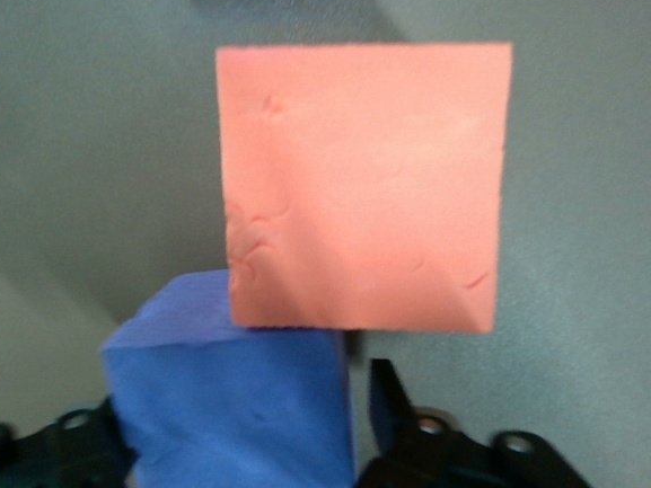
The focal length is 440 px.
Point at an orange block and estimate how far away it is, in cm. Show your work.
Position in the image: (363, 149)
Endpoints: (364, 45), (364, 327)
Size in pixels = 327 − 45 = 282 px
Real size ≈ 6.0 cm
Depth = focal length × real size ÷ size in pixels = 440 × 6.0 ÷ 282 = 9.4 cm
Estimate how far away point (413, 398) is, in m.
0.169
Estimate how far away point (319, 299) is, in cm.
9.9
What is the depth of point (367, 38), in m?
0.141
